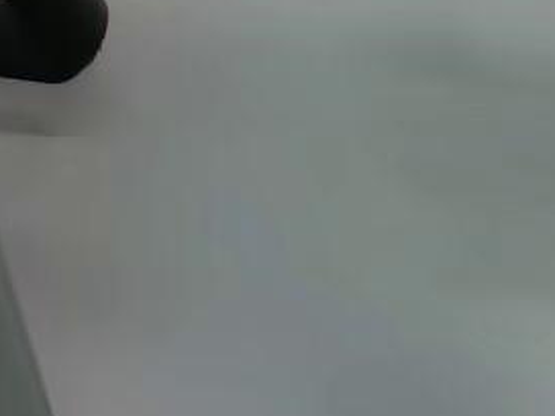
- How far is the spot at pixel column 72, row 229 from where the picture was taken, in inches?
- 10.8 inches.
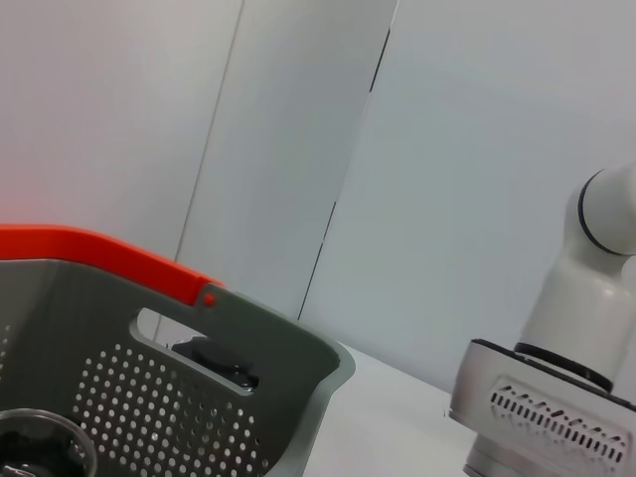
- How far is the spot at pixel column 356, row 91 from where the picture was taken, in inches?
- 34.2 inches.
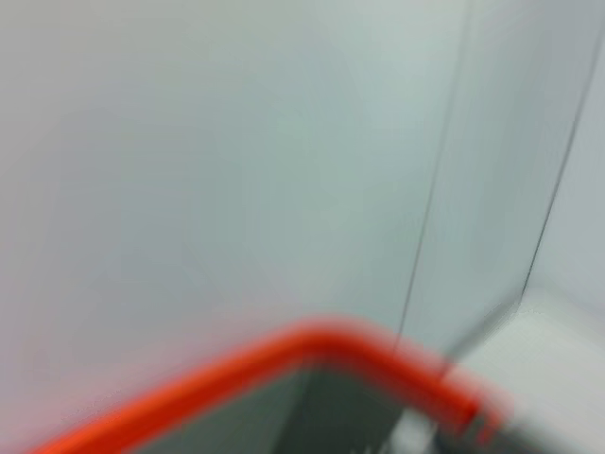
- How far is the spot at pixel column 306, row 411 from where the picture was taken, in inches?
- 15.6 inches.
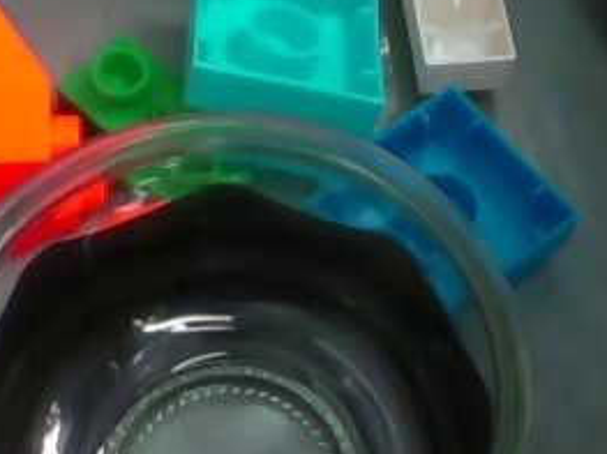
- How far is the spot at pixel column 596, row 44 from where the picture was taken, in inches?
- 10.1 inches.
